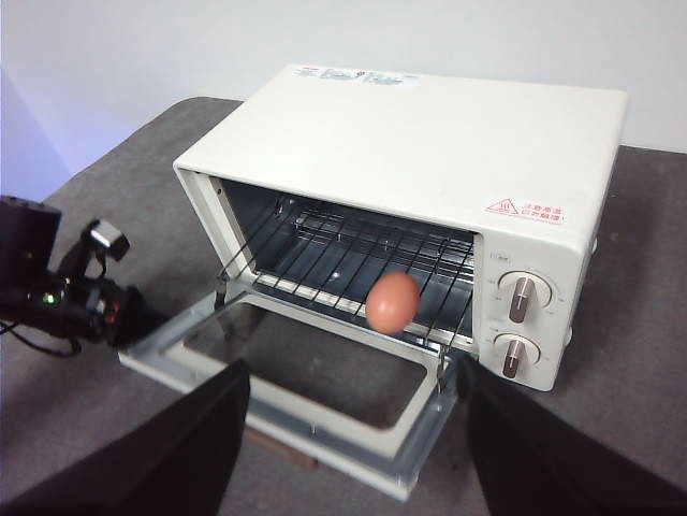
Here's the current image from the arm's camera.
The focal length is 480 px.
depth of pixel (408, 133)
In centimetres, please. Pixel (408, 133) sits about 42.3 cm away.
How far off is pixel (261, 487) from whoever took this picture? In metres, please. 0.429 m or so.
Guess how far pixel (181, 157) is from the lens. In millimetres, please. About 453 mm.
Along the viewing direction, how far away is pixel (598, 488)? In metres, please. Estimated at 0.067 m.
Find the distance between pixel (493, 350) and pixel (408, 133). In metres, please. Around 0.201 m, point to point.
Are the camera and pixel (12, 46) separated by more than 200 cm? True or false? false
